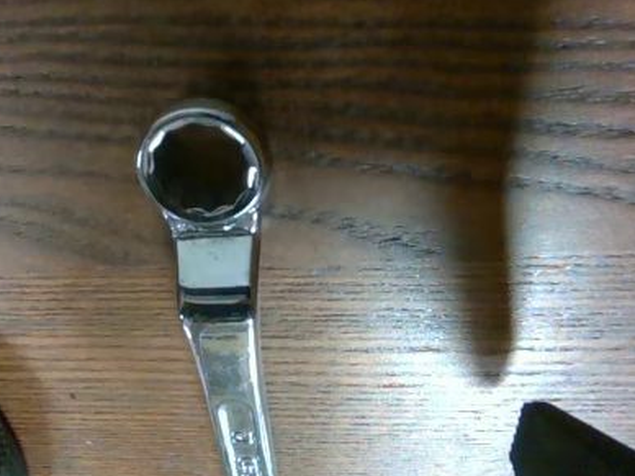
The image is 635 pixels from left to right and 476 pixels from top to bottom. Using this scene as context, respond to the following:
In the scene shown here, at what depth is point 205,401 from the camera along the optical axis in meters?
0.110

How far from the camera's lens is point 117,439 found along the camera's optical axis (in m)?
0.116

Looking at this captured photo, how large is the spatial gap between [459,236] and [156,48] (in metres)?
0.056

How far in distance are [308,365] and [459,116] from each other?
55mm

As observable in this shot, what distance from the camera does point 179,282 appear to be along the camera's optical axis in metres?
0.085

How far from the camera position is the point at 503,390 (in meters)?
0.111

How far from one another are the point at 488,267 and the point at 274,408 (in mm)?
52

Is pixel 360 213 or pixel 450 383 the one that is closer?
pixel 360 213

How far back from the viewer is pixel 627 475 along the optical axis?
0.072 meters

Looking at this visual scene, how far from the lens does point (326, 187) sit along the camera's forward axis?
86 millimetres

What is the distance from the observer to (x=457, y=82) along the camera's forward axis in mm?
78

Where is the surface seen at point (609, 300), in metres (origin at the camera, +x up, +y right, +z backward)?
(-0.011, 0.051, -0.100)

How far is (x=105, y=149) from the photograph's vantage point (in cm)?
8.0

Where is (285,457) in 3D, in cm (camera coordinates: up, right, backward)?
(-5.0, -0.7, -12.0)

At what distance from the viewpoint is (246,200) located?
0.078 m

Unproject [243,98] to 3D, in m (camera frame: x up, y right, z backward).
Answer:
(0.021, -0.011, -0.077)

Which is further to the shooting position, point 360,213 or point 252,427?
point 252,427

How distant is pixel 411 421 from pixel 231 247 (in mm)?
60

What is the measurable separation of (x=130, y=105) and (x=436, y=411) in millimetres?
85
